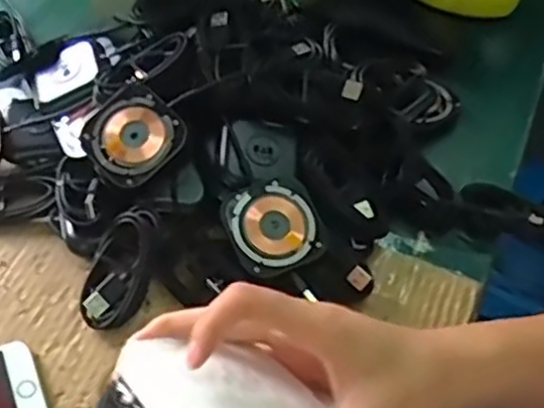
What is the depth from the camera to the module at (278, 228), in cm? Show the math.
Edges: (254, 184), (293, 268)
Actual size parallel to the image plane ≈ 6.0 cm
Size in pixels = √((293 - 254)² + (268 - 184)²) = 93 px
Focal length ≈ 700 px
Depth = focal length · actual size / size in pixels = 700 · 6.0 / 93 = 45.2 cm
